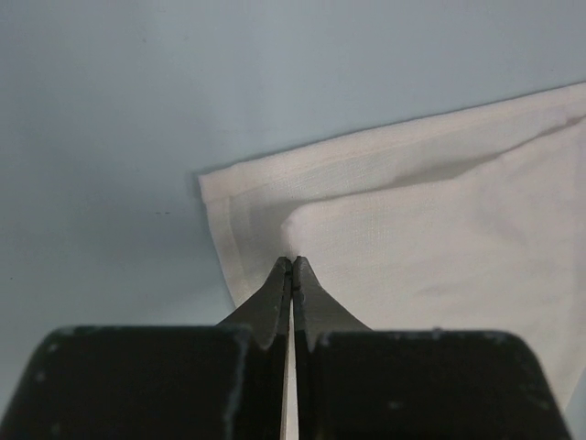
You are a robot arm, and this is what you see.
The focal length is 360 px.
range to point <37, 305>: 120 mm.
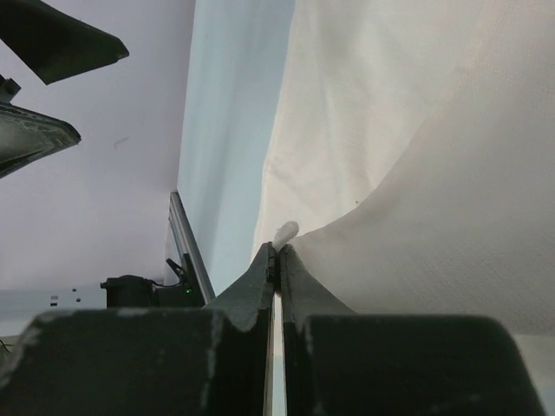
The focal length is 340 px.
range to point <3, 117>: 167 mm.
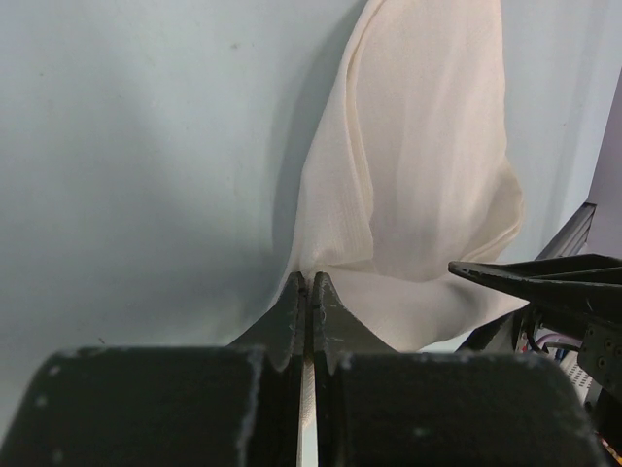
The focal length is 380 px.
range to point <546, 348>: 509 mm.
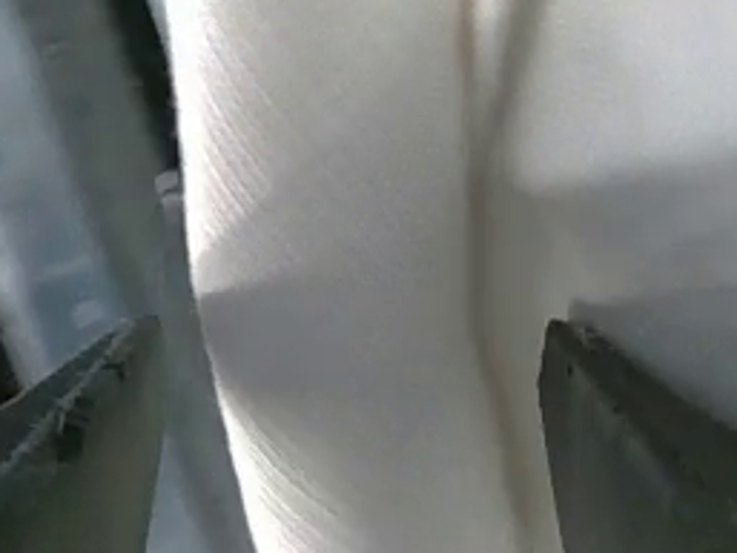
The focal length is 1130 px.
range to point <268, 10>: 140 mm.
